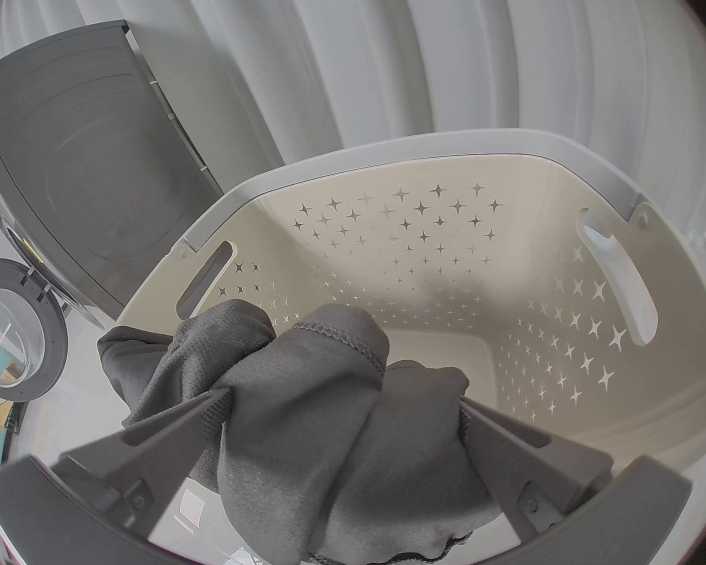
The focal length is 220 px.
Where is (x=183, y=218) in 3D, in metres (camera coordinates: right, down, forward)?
(-0.365, -0.141, 0.391)

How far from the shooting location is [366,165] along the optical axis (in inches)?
8.82

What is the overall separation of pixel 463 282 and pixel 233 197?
0.331 metres

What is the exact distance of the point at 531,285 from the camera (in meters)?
0.228

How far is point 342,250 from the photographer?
316mm

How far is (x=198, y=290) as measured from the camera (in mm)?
211

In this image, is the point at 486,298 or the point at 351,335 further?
the point at 486,298

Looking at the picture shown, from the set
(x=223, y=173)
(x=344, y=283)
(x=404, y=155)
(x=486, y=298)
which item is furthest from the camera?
(x=223, y=173)

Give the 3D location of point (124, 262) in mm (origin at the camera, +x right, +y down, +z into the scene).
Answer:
(-395, -35, 269)

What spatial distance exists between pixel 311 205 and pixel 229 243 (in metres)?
0.115

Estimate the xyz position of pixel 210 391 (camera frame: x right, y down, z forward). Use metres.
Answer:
(-0.062, 0.048, 0.080)

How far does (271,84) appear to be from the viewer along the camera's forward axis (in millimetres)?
323

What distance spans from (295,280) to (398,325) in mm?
217

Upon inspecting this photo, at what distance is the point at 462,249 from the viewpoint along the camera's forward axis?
0.870ft

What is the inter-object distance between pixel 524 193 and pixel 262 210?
30.6 cm

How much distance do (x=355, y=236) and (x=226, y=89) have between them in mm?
481

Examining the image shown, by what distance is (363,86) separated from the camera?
0.329 meters

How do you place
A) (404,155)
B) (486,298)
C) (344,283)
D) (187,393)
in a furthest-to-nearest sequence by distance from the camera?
(344,283) > (486,298) > (404,155) > (187,393)

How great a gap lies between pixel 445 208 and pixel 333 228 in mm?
140

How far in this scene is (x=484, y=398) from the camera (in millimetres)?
322

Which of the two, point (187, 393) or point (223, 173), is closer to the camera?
point (187, 393)

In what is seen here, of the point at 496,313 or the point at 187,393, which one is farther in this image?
the point at 496,313

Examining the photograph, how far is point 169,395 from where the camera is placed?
78mm
